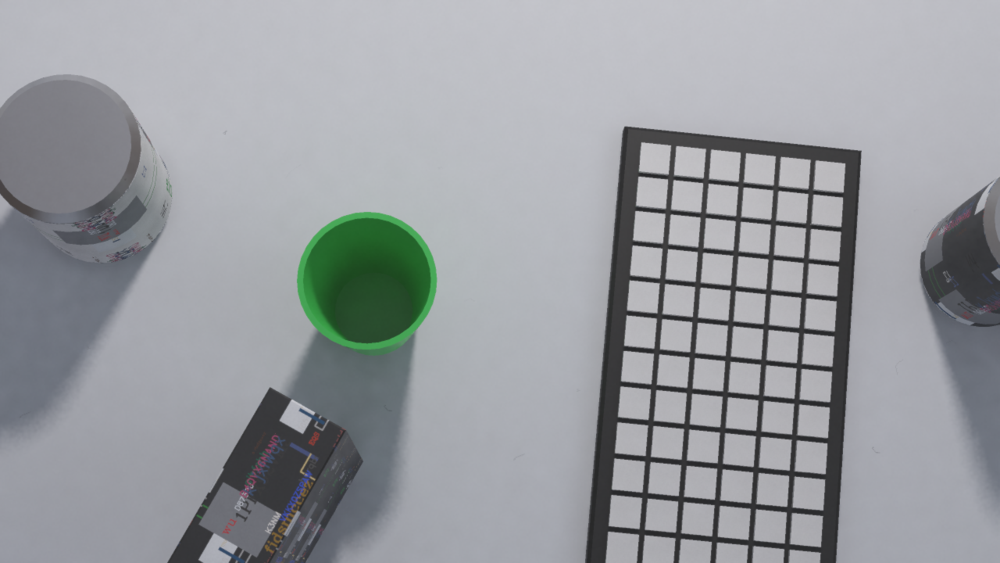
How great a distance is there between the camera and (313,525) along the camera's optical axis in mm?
848

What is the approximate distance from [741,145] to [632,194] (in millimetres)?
65

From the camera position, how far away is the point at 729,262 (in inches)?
37.05

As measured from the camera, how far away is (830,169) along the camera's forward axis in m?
0.952

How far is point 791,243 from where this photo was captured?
94.4cm

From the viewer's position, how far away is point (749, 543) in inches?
36.15

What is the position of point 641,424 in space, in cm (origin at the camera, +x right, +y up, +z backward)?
(7.4, -7.5, -92.7)

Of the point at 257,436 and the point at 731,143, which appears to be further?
the point at 731,143

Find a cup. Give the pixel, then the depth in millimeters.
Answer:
(367, 281), 945 millimeters

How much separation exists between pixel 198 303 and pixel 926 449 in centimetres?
39.8

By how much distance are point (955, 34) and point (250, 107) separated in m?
0.394

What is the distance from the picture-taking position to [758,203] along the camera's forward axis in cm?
94.7

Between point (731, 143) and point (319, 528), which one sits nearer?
point (319, 528)

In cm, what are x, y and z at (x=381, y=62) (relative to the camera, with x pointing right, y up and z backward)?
(-6.5, 12.1, -97.1)

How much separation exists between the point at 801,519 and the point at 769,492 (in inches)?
0.85

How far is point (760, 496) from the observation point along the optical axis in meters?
0.920

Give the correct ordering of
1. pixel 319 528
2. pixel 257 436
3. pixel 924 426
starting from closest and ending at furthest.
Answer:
pixel 257 436, pixel 319 528, pixel 924 426

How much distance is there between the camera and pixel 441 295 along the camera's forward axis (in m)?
0.950
